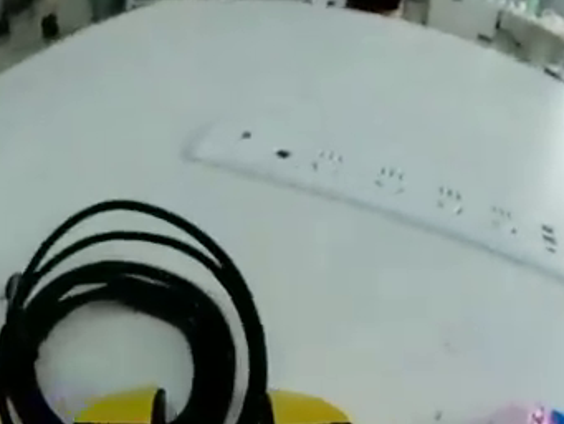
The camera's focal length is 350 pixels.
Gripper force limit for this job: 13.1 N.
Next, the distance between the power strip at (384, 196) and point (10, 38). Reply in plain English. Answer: Estimated: 4899 mm.
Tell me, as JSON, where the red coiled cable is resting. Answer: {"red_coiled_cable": null, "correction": "The coiled cable is black, not red.", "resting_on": "white table"}
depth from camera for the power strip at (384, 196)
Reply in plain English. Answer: 204 mm from the camera.
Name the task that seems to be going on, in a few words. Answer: Handling a coiled black cable
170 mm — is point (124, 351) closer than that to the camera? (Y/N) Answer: Y
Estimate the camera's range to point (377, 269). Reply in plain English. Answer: 165 mm from the camera.
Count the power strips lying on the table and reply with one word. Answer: One
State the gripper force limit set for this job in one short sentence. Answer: The gripper force limit is 13.1 N.
